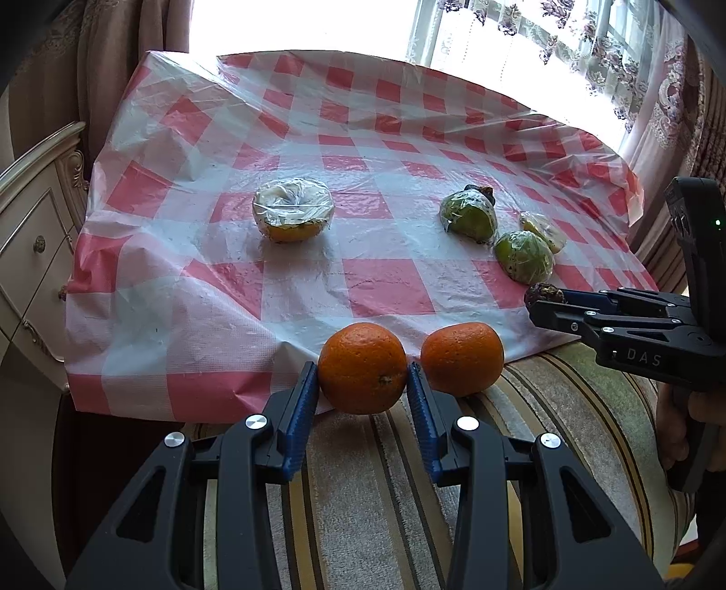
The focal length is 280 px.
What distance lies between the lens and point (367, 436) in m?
0.123

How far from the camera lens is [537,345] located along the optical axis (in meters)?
0.181

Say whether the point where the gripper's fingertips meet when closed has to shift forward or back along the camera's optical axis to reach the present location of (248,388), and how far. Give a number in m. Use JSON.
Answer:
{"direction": "back", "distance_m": 0.020}

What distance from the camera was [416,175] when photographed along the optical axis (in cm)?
34.5

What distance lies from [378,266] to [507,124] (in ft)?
2.134

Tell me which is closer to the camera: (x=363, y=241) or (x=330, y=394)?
(x=330, y=394)

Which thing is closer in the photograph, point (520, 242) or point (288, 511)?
point (288, 511)

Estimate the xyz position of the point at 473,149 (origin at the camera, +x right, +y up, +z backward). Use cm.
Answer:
(25.2, 35.2, -54.5)

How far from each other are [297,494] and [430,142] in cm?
59.6

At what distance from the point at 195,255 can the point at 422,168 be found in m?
0.323

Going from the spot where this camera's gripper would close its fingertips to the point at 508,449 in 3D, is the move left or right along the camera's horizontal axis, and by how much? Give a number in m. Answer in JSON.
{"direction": "right", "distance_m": 0.042}

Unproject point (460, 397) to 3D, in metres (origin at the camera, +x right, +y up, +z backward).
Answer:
(0.051, -0.052, -0.138)

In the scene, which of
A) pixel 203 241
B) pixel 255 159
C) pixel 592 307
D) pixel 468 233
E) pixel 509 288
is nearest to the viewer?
pixel 592 307

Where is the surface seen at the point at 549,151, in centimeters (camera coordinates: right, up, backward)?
(46.6, 37.8, -51.7)

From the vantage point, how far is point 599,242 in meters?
0.362

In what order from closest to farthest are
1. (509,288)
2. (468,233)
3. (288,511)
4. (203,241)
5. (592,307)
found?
(288,511) < (592,307) < (203,241) < (509,288) < (468,233)

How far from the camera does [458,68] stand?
54.8cm

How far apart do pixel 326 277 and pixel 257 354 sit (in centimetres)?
8.8

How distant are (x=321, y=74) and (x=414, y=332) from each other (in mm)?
585

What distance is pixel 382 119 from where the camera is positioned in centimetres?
48.9

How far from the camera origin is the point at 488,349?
0.415 feet

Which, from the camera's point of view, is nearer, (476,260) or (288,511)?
(288,511)

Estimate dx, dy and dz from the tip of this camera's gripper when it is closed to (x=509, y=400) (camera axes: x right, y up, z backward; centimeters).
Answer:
(8.0, -2.0, -0.2)

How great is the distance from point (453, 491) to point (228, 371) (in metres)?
0.111

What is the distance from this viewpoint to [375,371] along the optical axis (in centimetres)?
10.9

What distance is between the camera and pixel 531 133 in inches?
20.93

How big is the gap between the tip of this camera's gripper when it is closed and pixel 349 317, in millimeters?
50
